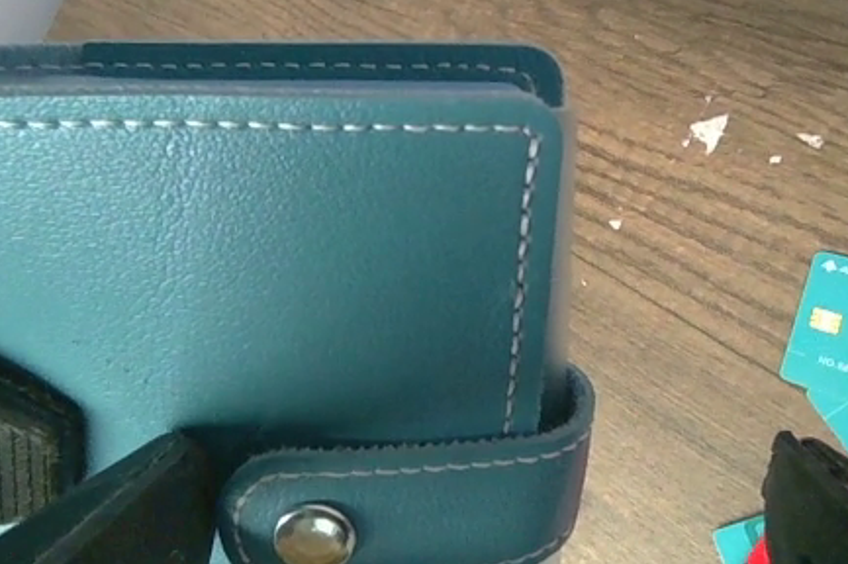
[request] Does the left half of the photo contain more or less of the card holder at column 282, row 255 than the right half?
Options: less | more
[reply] more
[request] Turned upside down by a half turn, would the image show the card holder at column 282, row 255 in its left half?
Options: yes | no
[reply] no
